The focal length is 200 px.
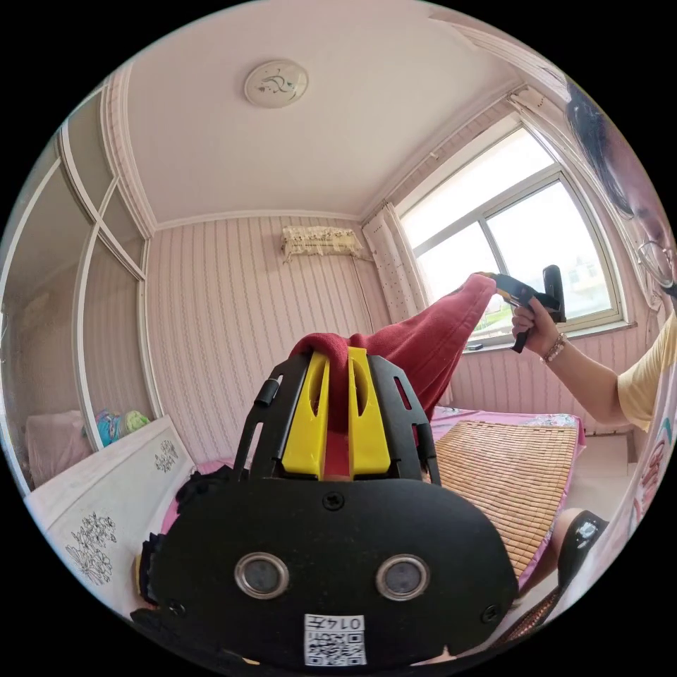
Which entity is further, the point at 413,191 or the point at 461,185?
the point at 413,191

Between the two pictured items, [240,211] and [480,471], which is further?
[240,211]

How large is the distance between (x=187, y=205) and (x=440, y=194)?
3.29 m

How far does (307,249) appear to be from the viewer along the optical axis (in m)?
2.28

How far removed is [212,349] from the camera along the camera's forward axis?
1780mm

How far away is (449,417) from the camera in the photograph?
1.54 m

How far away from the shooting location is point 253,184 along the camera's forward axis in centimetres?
171.3

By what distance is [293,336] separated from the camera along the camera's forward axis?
2.21 meters

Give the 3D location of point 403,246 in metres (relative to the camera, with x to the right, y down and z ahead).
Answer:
(0.869, -1.410, 2.543)

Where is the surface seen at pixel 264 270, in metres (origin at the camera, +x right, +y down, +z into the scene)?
(-0.913, -0.890, 2.145)

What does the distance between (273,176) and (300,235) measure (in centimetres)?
81.3

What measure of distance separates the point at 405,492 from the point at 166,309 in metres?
2.42

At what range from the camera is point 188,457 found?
1.45 meters

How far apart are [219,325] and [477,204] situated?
3.33m

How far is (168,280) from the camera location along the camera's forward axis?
1591mm

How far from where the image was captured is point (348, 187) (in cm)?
223.8

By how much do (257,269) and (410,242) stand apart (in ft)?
7.64

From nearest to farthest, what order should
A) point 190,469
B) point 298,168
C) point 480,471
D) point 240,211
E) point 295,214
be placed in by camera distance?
point 480,471 < point 190,469 < point 298,168 < point 240,211 < point 295,214

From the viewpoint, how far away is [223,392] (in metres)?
1.79

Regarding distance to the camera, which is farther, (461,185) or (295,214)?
(295,214)

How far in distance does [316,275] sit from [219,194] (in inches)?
63.22

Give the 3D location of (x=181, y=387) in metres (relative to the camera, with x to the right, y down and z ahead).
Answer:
(-1.600, 0.413, 1.583)

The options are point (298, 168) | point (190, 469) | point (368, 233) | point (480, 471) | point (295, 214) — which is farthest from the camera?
point (368, 233)
